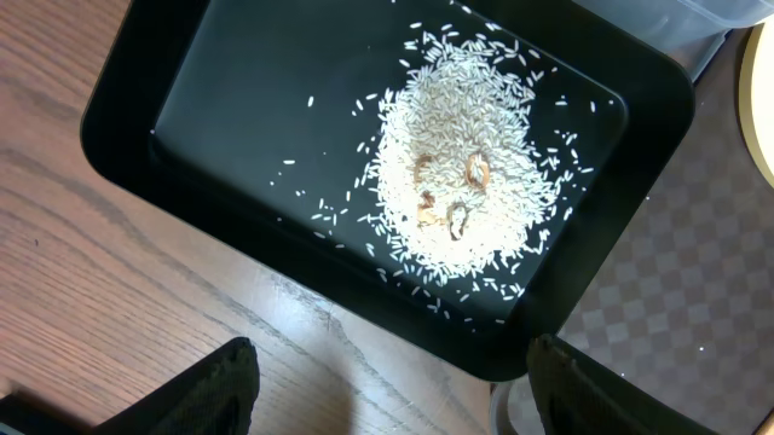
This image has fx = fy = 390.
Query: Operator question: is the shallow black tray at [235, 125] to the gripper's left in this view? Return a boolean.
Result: true
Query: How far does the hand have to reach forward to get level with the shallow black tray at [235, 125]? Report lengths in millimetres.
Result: 167 mm
